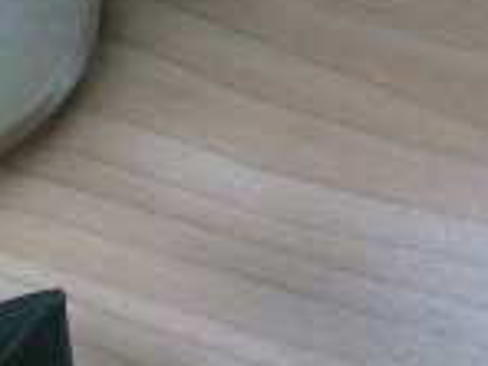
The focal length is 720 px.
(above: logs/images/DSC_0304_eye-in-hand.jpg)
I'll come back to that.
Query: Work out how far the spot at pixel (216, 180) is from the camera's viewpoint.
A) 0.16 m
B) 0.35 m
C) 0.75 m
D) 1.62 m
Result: A)
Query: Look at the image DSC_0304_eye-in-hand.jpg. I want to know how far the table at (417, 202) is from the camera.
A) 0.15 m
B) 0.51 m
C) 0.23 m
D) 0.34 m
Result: A)
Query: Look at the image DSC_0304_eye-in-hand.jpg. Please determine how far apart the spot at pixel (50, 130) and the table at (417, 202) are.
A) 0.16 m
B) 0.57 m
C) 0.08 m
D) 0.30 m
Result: C)
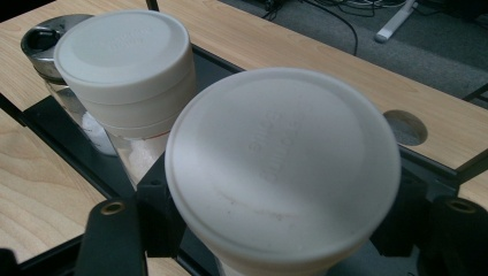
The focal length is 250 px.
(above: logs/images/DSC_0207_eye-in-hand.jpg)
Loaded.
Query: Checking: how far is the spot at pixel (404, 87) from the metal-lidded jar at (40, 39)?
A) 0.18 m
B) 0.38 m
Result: B)
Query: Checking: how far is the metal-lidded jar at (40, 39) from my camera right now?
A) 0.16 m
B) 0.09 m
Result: A)
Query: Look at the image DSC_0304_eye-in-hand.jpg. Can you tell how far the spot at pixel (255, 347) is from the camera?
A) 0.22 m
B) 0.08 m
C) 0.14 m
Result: C)
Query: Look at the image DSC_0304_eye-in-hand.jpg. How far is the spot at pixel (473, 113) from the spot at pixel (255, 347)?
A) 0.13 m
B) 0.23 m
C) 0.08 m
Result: C)
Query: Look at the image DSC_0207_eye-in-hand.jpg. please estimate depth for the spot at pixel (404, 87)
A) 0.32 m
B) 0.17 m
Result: A)
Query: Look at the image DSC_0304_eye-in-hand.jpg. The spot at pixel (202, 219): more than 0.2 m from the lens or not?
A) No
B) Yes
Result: A)
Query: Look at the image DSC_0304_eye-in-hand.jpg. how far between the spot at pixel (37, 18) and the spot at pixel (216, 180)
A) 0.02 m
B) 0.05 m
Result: B)
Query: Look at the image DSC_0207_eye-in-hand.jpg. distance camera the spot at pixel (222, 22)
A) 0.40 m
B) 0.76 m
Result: A)
